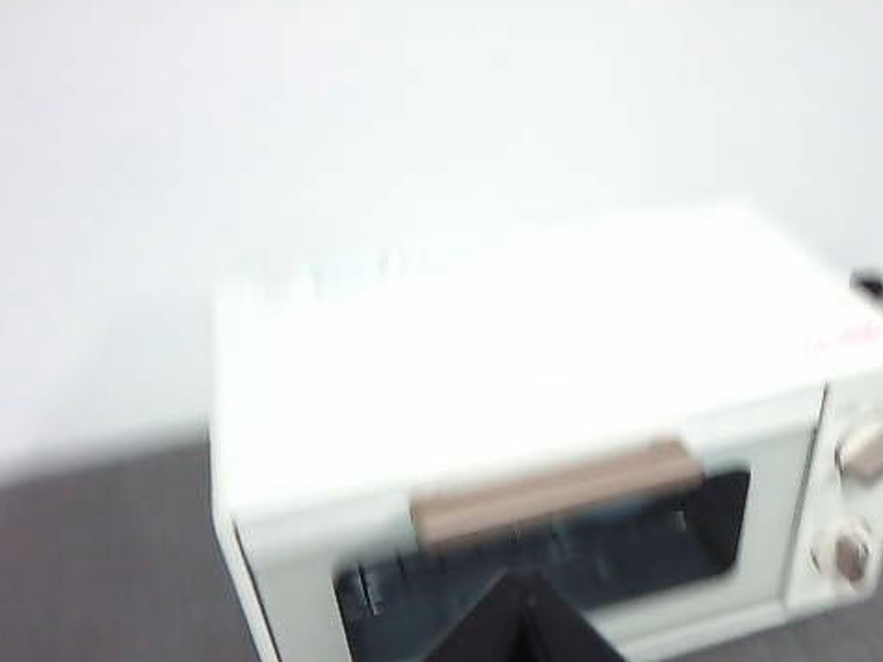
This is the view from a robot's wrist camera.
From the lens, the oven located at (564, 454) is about 0.393 m away.
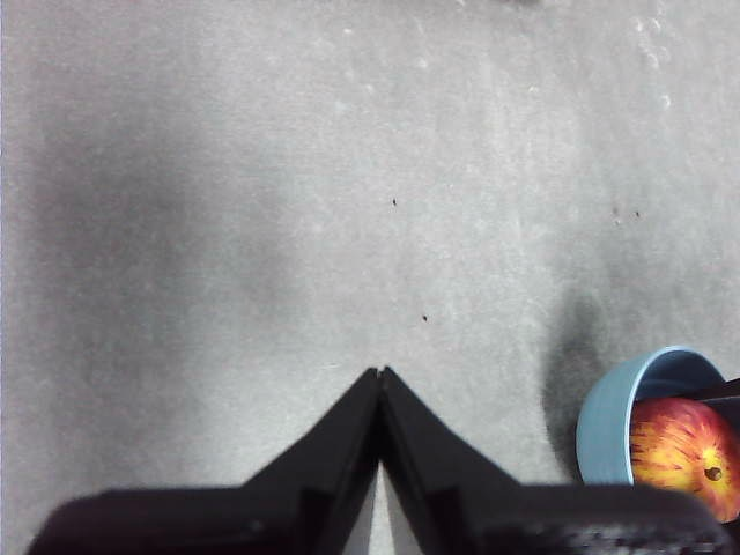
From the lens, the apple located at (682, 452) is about 0.274 m away.
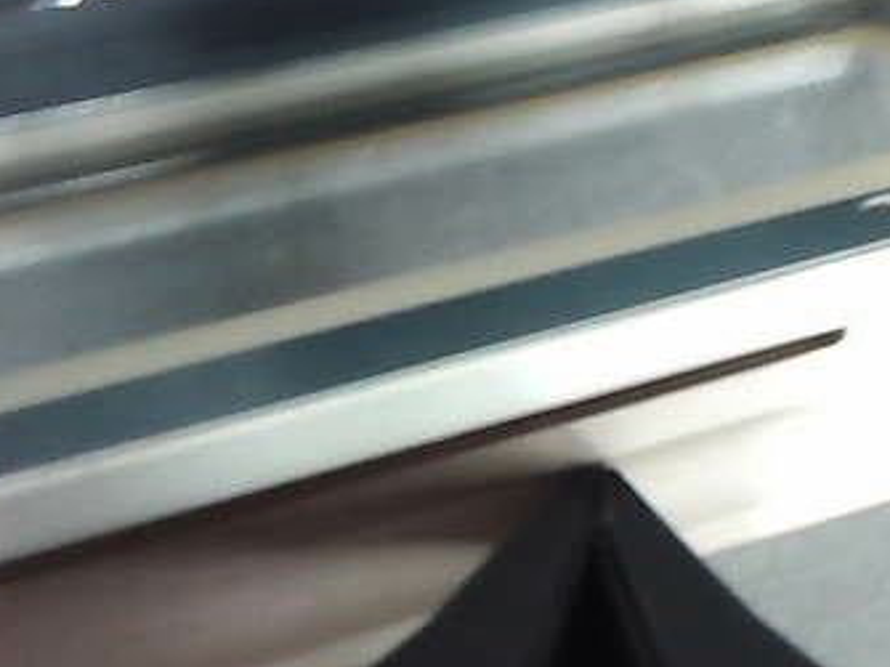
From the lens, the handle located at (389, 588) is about 0.141 m away.
